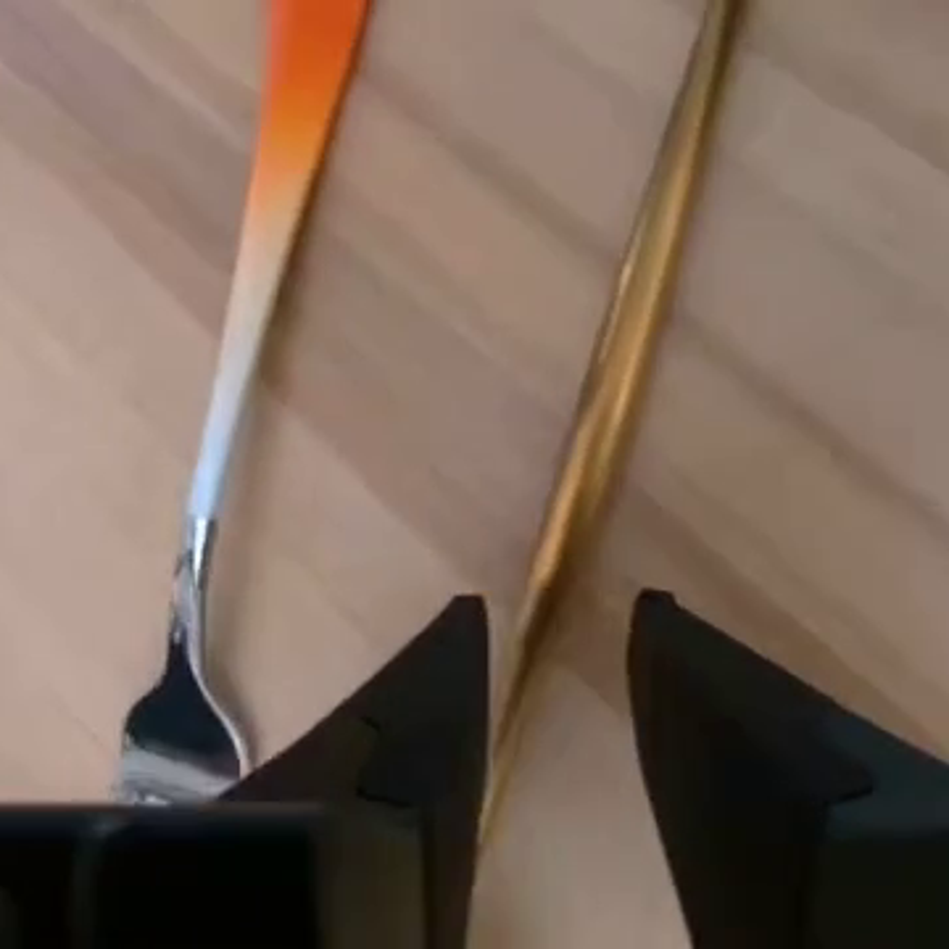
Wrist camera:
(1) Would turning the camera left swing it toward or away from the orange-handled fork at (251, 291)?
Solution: Toward.
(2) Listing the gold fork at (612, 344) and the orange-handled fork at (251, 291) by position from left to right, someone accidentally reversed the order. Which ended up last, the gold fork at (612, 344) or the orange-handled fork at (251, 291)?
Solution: The orange-handled fork.
